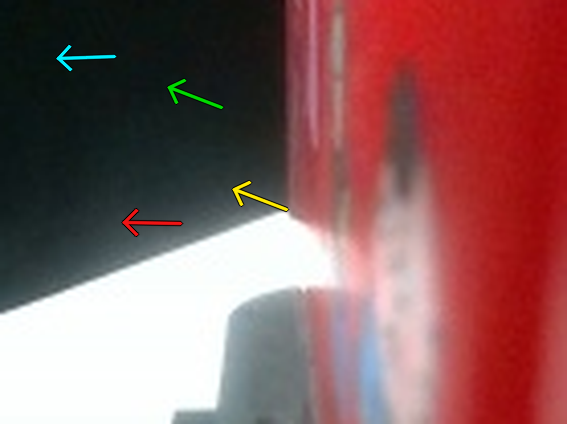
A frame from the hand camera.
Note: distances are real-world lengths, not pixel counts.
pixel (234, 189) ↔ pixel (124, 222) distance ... 0.22 metres.
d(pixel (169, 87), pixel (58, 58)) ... 0.19 metres.
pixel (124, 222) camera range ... 1.36 metres.
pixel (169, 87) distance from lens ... 1.37 metres.
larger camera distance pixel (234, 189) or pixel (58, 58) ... Pixel (234, 189).
